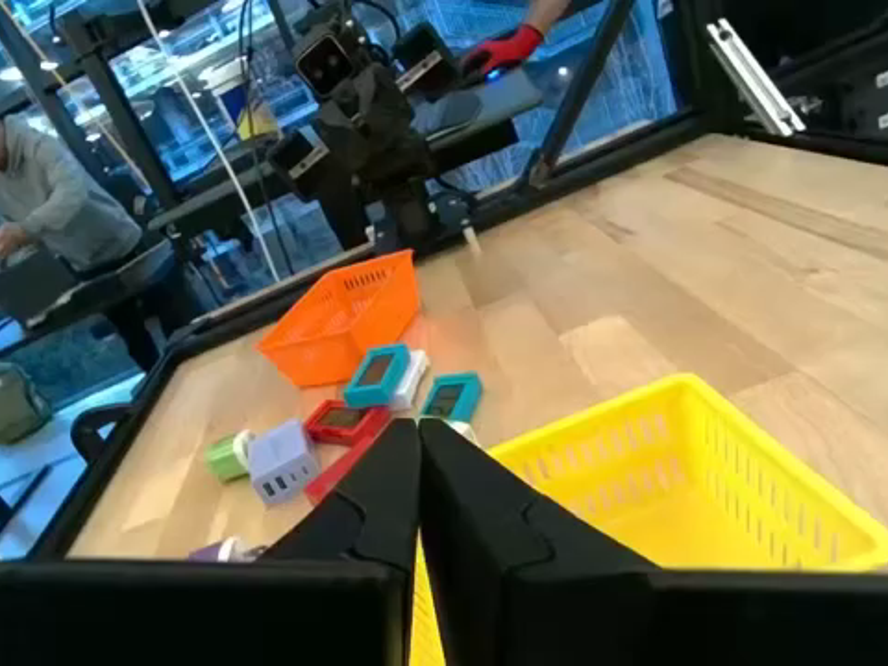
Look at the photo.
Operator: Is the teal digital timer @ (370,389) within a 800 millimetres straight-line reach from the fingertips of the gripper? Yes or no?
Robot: Yes
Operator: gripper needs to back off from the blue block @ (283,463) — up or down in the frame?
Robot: up
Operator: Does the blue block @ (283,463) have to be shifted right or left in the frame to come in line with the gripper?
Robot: right
